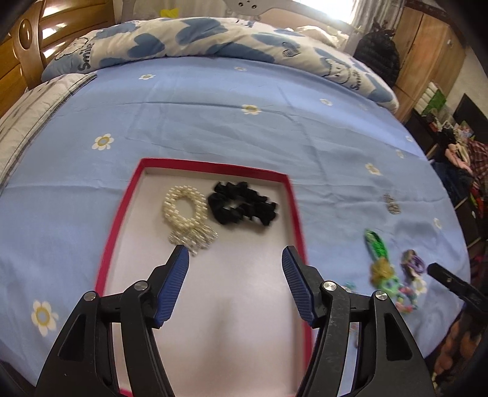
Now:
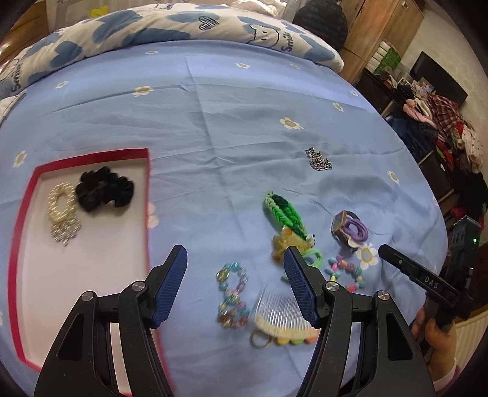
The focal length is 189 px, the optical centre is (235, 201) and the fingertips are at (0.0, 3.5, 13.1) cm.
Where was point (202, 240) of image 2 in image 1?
[329, 262]
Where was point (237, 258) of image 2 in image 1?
[351, 278]
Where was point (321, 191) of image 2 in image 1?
[396, 232]
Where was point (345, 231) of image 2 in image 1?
[409, 264]
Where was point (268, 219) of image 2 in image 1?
[367, 250]
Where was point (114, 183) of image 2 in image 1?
[254, 201]
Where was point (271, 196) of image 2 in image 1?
[370, 232]
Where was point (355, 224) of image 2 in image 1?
[416, 259]
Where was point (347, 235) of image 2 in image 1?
[411, 267]
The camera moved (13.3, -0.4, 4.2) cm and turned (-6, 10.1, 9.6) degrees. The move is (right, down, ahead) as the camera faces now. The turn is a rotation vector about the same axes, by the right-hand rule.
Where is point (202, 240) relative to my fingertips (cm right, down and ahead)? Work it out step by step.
Match in image 1: (329, 262)
Lens distortion: too large to triangulate
Depth ≈ 20.6 cm
Right of the camera ≈ -3.7 cm
Down from the camera ≈ 4.4 cm
Offset = (right, down, depth) - fingertips = (-3.7, 4.4, 20.6) - (0.0, 3.5, 13.1) = (-3.7, 0.9, 7.5) cm
Between the fingers? no
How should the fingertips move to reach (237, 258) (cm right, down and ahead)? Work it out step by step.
Match in image 1: (351, 278)
Lens distortion: too large to triangulate
Depth ≈ 20.3 cm
Right of the camera ≈ 0.3 cm
Down from the camera ≈ 6.4 cm
Offset = (right, down, depth) - fingertips = (0.3, 6.4, 20.3) - (0.0, 3.5, 13.1) = (0.3, 2.9, 7.2) cm
Between the fingers? no
